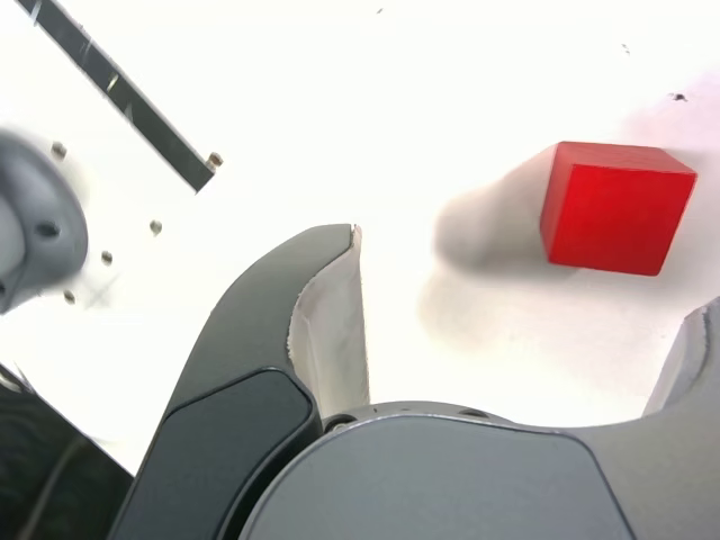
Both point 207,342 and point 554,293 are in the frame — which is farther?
point 554,293

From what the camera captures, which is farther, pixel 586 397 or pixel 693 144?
pixel 586 397

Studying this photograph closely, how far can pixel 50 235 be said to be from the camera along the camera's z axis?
26.7cm

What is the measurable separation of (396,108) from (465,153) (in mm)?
37

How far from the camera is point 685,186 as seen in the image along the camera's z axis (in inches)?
5.76

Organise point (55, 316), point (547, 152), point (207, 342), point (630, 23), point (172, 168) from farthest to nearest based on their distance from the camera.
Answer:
point (55, 316), point (172, 168), point (547, 152), point (630, 23), point (207, 342)

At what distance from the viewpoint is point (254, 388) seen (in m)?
0.071

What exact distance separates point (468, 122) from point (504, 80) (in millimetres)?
22

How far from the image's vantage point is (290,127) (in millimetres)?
215

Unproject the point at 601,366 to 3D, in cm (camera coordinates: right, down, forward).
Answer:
(13.1, 5.1, 23.3)

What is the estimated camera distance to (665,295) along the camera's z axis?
0.679 ft

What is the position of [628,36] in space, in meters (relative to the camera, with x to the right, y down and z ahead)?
(0.103, -0.089, 0.165)

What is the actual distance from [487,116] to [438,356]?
0.442 ft

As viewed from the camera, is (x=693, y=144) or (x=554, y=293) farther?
(x=554, y=293)

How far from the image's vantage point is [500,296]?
0.229 m

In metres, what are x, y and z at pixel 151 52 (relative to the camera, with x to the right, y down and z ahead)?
(-0.101, -0.108, 0.214)

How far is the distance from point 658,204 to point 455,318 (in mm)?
115

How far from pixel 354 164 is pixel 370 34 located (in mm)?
57

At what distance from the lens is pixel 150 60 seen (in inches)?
8.52

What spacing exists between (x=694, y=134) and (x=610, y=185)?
0.057 metres

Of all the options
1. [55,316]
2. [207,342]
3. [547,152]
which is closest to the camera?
[207,342]

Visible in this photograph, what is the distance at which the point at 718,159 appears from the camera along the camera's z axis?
17.6cm

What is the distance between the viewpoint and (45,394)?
380 millimetres
